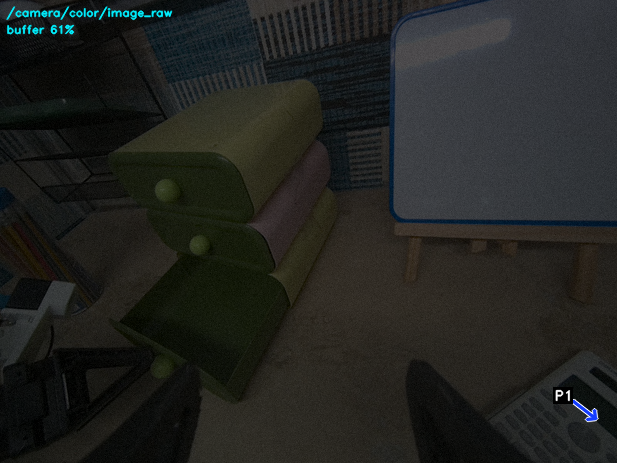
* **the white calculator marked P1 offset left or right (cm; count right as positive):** 24.2
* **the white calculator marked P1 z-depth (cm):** 21.6
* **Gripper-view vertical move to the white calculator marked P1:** down
